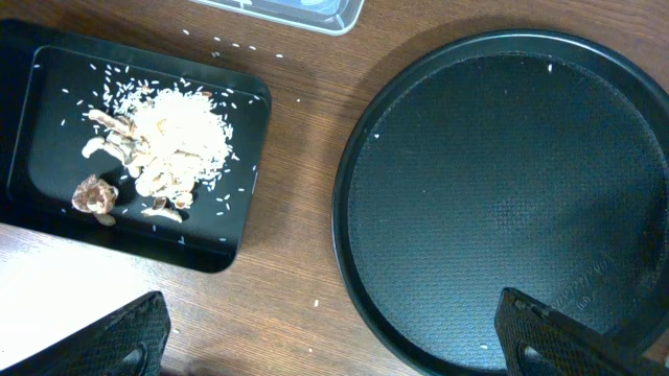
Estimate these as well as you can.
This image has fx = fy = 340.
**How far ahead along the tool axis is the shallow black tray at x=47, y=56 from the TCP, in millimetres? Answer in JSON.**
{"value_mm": 299}

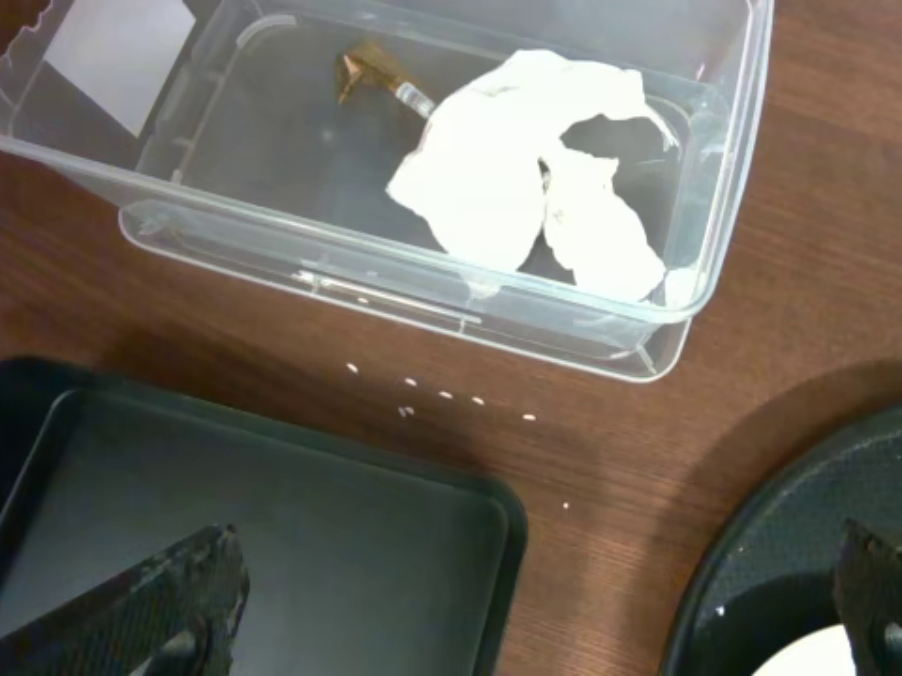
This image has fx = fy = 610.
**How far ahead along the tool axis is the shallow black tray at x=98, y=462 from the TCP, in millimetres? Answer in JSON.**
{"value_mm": 184}

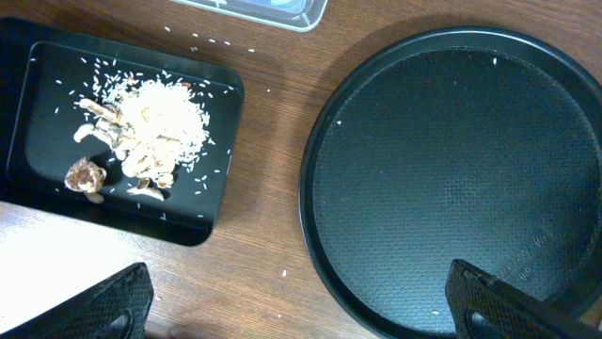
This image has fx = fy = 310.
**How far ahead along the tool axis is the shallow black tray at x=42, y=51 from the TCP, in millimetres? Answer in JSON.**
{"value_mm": 299}

